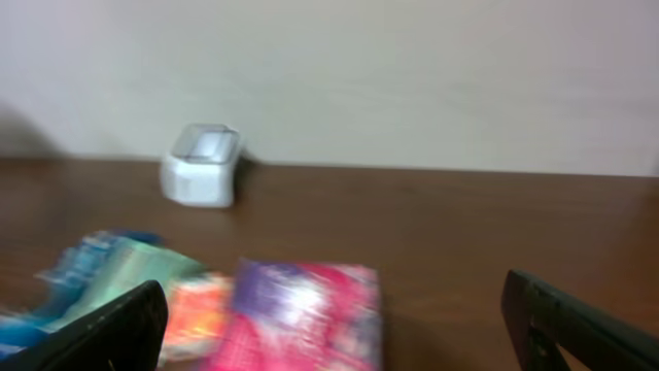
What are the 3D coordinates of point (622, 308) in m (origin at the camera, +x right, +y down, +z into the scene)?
(0.293, 0.123, 0.328)

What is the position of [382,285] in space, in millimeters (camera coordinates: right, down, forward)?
(59, 108, 354)

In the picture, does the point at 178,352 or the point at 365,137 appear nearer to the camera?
the point at 178,352

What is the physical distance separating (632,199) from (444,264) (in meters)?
0.38

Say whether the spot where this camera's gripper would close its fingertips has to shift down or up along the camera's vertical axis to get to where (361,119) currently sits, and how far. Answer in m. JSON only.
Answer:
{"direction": "up", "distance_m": 0.145}

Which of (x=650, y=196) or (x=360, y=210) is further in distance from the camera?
(x=650, y=196)

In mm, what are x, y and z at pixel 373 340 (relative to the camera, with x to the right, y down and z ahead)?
(33, 109, 232)

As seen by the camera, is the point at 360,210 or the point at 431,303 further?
the point at 360,210

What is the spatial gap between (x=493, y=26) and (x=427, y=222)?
0.31m

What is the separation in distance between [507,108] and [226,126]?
0.48 m

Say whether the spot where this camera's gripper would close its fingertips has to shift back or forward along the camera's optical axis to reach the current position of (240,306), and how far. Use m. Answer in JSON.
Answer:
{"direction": "forward", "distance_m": 0.163}

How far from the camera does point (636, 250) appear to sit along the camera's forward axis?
0.41m

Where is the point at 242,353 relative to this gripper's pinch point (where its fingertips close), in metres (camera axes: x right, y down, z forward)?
(-0.056, 0.078, 0.126)

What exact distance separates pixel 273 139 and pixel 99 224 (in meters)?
0.29

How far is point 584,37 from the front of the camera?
488 mm

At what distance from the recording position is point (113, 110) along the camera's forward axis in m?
0.59

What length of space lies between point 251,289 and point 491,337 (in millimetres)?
218

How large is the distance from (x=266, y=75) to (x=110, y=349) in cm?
52.3

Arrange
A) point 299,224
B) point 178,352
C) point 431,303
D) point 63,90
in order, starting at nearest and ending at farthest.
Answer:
point 178,352 → point 431,303 → point 299,224 → point 63,90

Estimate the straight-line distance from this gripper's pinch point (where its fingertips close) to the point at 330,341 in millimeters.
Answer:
151

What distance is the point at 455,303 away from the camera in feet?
1.09

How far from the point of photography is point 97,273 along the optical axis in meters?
0.32

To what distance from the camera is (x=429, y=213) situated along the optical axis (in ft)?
1.58

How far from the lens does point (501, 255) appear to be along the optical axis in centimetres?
40.0

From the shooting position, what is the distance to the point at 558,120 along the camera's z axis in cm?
54.5

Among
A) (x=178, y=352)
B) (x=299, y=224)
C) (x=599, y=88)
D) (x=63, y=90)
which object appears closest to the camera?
(x=178, y=352)

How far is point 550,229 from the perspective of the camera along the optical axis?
0.45 metres
